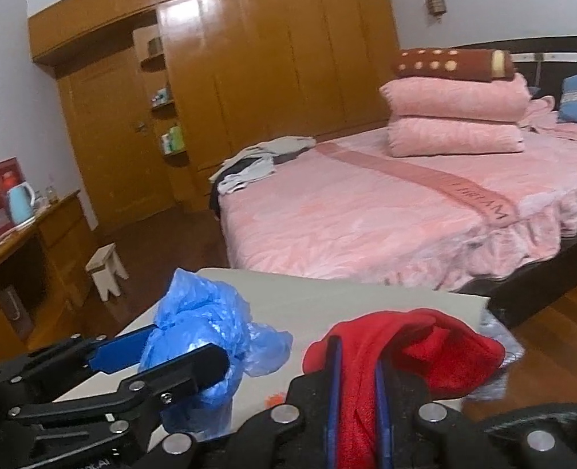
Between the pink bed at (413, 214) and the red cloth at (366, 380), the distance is 0.9 meters.
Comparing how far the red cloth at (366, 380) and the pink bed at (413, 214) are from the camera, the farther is the pink bed.
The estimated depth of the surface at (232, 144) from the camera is 3.3 meters.
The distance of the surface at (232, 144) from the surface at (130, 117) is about 1.3 meters.
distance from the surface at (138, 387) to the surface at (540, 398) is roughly 1.0 meters
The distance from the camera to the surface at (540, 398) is 0.7 meters.
